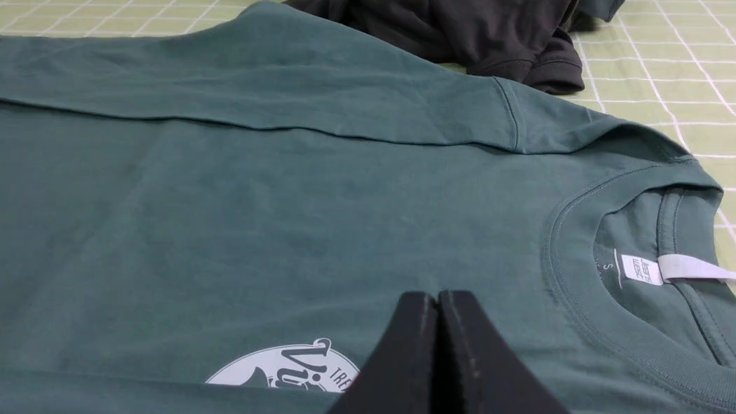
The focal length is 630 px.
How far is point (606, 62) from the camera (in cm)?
54.9
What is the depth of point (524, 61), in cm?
48.7
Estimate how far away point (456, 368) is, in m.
0.087
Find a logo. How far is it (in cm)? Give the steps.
Position in the image: (299, 366)
Edges: (282, 388), (285, 345)
Span in pixels = √((285 − 282)² + (388 − 345)²) = 43 px
Physical span ≈ 2.0 cm
Depth = focal length × physical span ÷ span in pixels = 630 × 2.0 ÷ 43 = 29.3 cm
